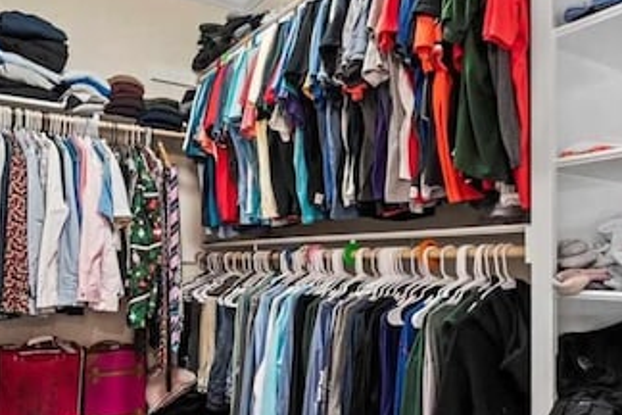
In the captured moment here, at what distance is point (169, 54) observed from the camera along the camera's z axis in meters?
3.59

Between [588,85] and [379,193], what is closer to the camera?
[588,85]

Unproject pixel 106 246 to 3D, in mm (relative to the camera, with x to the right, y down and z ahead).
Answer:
(-988, 198, 2642)

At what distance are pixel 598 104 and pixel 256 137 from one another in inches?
51.3

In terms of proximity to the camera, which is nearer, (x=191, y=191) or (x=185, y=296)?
(x=185, y=296)

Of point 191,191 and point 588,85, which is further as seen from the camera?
point 191,191

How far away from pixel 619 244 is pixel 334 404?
34.6 inches

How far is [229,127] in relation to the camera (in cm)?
246

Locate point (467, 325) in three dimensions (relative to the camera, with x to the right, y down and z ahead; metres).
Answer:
(0.39, 0.30, 1.36)

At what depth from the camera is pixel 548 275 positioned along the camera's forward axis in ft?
4.10

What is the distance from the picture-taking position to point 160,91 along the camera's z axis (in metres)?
3.53

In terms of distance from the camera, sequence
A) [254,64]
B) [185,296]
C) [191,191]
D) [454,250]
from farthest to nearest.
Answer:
[191,191], [185,296], [254,64], [454,250]

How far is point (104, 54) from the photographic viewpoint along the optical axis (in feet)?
11.0

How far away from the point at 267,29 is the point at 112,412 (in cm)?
202

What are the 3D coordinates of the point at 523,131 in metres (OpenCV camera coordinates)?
(0.50, -0.17, 1.34)

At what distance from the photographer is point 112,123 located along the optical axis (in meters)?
2.99

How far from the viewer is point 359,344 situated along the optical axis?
1.60 metres

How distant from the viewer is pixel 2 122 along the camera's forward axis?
2.75 metres

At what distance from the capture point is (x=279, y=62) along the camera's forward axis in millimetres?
2161

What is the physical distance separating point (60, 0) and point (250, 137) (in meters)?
1.69

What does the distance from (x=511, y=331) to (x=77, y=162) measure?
215 cm

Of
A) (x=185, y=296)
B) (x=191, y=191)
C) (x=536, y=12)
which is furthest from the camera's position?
(x=191, y=191)

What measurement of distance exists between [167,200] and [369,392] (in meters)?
1.73
